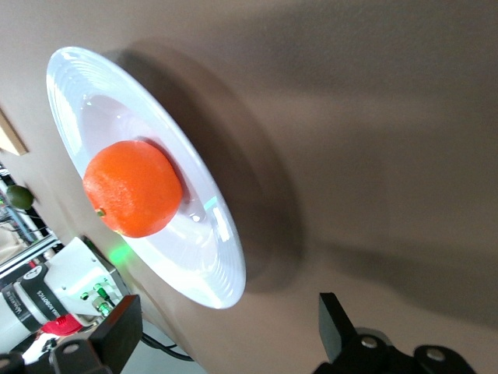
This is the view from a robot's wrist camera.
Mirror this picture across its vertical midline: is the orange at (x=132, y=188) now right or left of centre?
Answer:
right
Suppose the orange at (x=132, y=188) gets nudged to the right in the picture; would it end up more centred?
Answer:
yes
